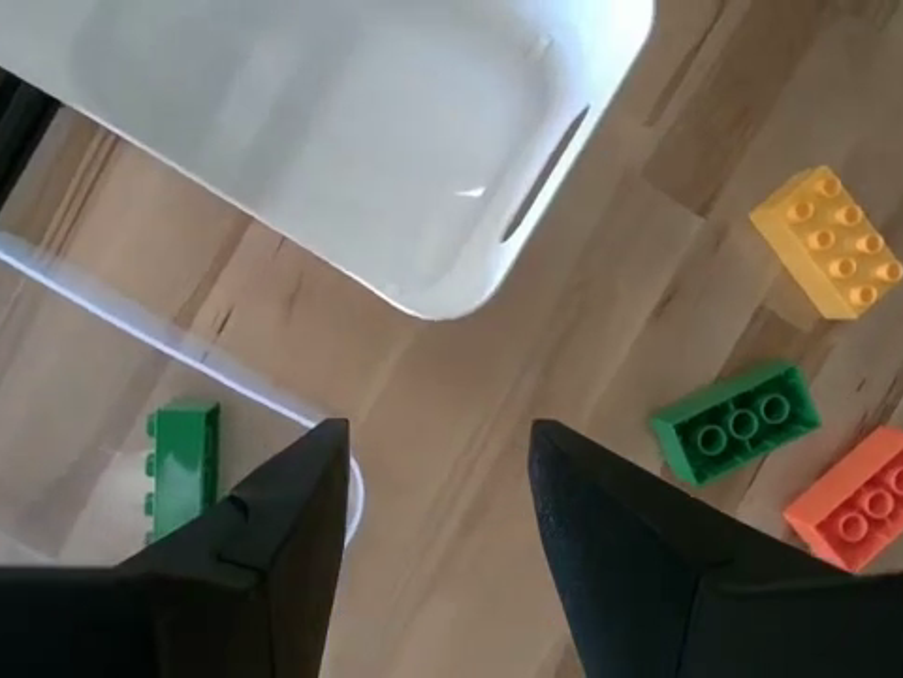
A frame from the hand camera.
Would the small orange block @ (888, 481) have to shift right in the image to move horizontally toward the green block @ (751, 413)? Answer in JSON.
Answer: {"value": "no"}
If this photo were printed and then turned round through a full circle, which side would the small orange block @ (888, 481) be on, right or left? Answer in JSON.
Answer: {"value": "right"}
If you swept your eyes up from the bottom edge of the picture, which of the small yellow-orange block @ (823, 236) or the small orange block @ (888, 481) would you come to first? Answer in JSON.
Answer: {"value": "the small orange block"}
